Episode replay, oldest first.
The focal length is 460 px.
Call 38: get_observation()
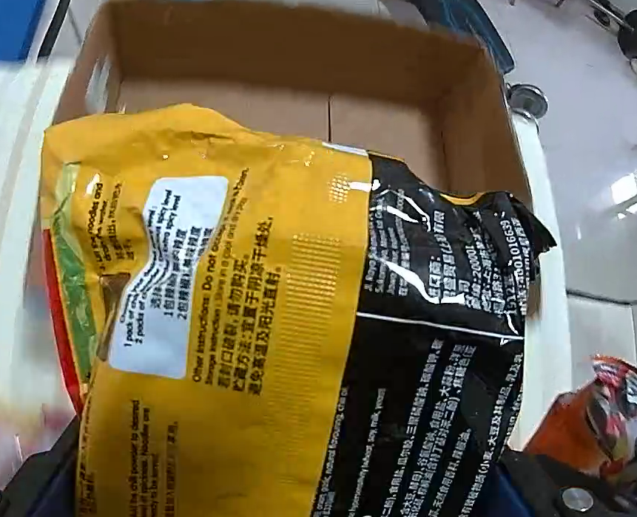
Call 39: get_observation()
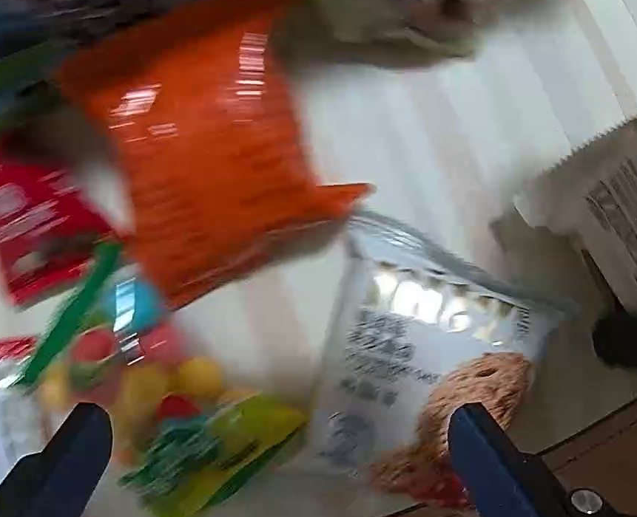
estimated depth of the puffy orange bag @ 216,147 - 134 mm
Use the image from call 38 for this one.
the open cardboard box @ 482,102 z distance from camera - 362 mm
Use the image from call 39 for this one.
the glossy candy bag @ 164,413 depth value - 146 mm
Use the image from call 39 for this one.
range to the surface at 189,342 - 164 mm
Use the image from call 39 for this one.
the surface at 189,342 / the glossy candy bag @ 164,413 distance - 30 mm
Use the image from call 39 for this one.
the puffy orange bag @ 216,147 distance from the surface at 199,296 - 56 mm
